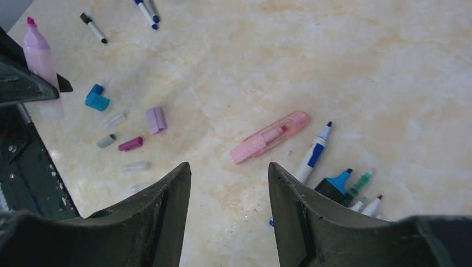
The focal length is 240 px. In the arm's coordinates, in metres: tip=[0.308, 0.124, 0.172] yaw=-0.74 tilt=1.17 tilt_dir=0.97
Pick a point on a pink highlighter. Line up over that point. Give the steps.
Pink highlighter: pixel (259, 143)
Spot straight below the gripper: (273, 186)
Offset right in the picture ≈ -0.012 m
Offset up in the picture ≈ 0.052 m
Picture right, in the arm's axes = (cos(yaw), sin(yaw)) = (cos(-0.74), sin(-0.74)) = (0.738, -0.674)
Picture up, in the arm's axes = (-sin(yaw), cos(yaw)) = (0.674, 0.738)
Move = offset right × picture right + offset up × picture up = -0.012 × (0.738, -0.674) + 0.052 × (0.674, 0.738) = (0.026, 0.046) m
Goal = tip + move = (0.308, 0.124) + (0.026, 0.046) = (0.334, 0.170) m
Length of the move = √(0.026² + 0.046²) = 0.053 m
Lined up before moving (within 0.02 m)? 0.053 ≥ 0.02, so no
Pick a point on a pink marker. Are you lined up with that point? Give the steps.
Pink marker: pixel (37, 48)
Spot straight below the gripper: (273, 186)
Offset right in the picture ≈ -0.191 m
Offset up in the picture ≈ 0.120 m
Picture right, in the arm's axes = (cos(yaw), sin(yaw)) = (cos(-0.74), sin(-0.74)) = (0.738, -0.674)
Picture up, in the arm's axes = (-sin(yaw), cos(yaw)) = (0.674, 0.738)
Move = offset right × picture right + offset up × picture up = -0.191 × (0.738, -0.674) + 0.120 × (0.674, 0.738) = (-0.060, 0.217) m
Goal = tip + move = (0.308, 0.124) + (-0.060, 0.217) = (0.248, 0.341) m
Length of the move = √((-0.060)² + 0.217²) = 0.225 m
Lined up (within 0.02 m)? 0.225 ≥ 0.02, so no
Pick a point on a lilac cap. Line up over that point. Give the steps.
Lilac cap: pixel (155, 116)
Spot straight below the gripper: (273, 186)
Offset right in the picture ≈ -0.176 m
Offset up in the picture ≈ 0.108 m
Picture right, in the arm's axes = (cos(yaw), sin(yaw)) = (cos(-0.74), sin(-0.74)) = (0.738, -0.674)
Picture up, in the arm's axes = (-sin(yaw), cos(yaw)) = (0.674, 0.738)
Move = offset right × picture right + offset up × picture up = -0.176 × (0.738, -0.674) + 0.108 × (0.674, 0.738) = (-0.057, 0.198) m
Goal = tip + move = (0.308, 0.124) + (-0.057, 0.198) = (0.251, 0.322) m
Length of the move = √((-0.057)² + 0.198²) = 0.206 m
Lined up before moving (within 0.02 m)? 0.206 ≥ 0.02, so no
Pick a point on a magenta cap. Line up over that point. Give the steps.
Magenta cap: pixel (133, 144)
Spot straight below the gripper: (273, 186)
Offset right in the picture ≈ -0.214 m
Offset up in the picture ≈ 0.068 m
Picture right, in the arm's axes = (cos(yaw), sin(yaw)) = (cos(-0.74), sin(-0.74)) = (0.738, -0.674)
Picture up, in the arm's axes = (-sin(yaw), cos(yaw)) = (0.674, 0.738)
Move = offset right × picture right + offset up × picture up = -0.214 × (0.738, -0.674) + 0.068 × (0.674, 0.738) = (-0.112, 0.194) m
Goal = tip + move = (0.308, 0.124) + (-0.112, 0.194) = (0.196, 0.318) m
Length of the move = √((-0.112)² + 0.194²) = 0.224 m
Lined up before moving (within 0.02 m)? 0.224 ≥ 0.02, so no
